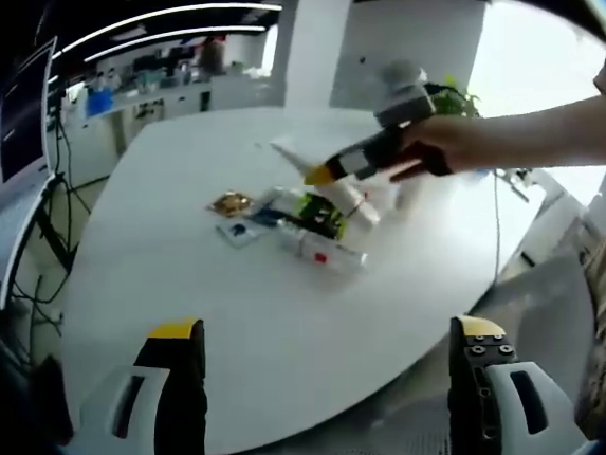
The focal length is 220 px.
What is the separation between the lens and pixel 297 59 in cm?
213.4

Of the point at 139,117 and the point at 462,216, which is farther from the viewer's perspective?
the point at 139,117

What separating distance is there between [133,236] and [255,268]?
220mm

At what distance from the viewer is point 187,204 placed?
1.193 feet

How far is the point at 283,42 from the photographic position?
2.056 meters

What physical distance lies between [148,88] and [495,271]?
5016 mm

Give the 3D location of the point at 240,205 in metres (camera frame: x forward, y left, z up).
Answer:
(0.369, 0.106, 0.036)

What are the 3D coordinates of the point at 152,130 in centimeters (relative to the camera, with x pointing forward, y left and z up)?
(70.6, 62.4, 39.0)

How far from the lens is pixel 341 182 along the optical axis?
11.30 inches

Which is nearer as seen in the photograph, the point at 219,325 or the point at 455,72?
the point at 219,325

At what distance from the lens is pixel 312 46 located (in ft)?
6.743

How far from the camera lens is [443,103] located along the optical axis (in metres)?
0.773

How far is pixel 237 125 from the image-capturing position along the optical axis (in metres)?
0.744

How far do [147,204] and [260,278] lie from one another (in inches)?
11.01

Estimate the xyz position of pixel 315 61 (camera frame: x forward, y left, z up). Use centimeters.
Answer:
(223.9, -12.0, 205.5)

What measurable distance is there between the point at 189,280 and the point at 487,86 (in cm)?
267.5

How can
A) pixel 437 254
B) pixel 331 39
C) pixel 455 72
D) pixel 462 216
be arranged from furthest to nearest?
pixel 331 39, pixel 455 72, pixel 462 216, pixel 437 254

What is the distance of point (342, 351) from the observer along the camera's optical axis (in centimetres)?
20.2

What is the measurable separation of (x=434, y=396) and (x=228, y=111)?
1.181m

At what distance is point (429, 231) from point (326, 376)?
0.316 meters

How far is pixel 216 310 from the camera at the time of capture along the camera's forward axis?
0.737 feet

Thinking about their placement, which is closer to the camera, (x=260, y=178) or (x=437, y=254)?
(x=437, y=254)

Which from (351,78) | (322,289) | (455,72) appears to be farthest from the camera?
(351,78)
